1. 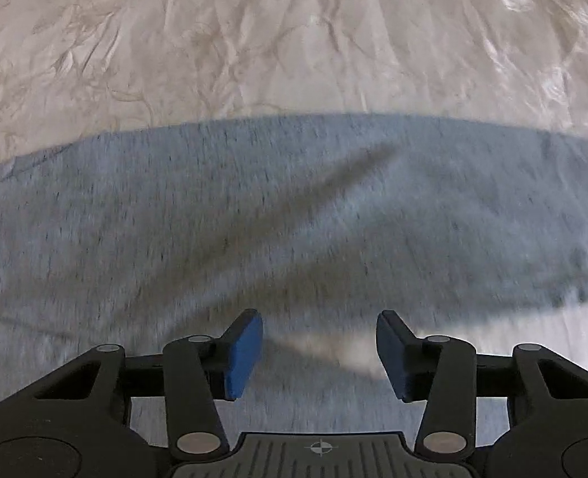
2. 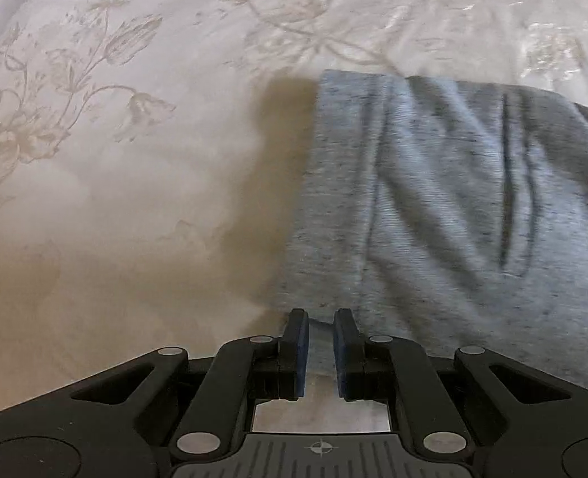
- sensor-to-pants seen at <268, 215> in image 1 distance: 31.9 centimetres
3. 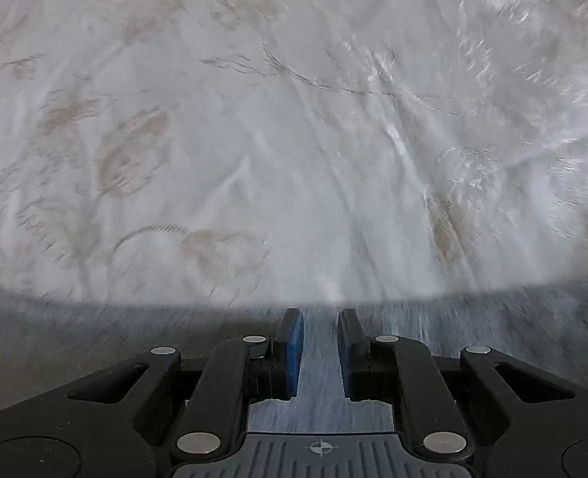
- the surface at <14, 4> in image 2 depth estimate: 86.1 centimetres
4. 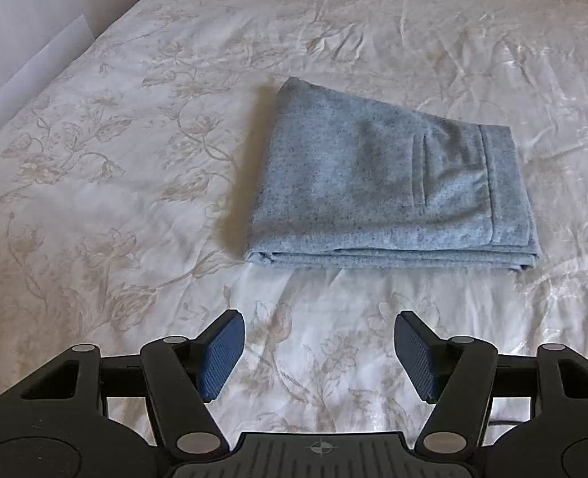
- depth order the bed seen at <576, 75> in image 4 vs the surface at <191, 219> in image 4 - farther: the bed seen at <576, 75> in image 4
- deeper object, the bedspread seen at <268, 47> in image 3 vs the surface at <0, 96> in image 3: the surface at <0, 96> in image 3
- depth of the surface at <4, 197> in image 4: 46.7 centimetres
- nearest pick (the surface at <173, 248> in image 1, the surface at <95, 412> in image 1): the surface at <95, 412> in image 1
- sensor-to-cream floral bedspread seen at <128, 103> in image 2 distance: 27.3 centimetres
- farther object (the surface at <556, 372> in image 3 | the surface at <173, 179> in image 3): the surface at <173, 179> in image 3
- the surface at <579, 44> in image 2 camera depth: 21.5 centimetres
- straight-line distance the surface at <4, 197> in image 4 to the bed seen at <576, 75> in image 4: 87.9 centimetres
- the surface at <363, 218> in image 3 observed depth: 18.9 centimetres
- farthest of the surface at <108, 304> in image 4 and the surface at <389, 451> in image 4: the surface at <108, 304> in image 4
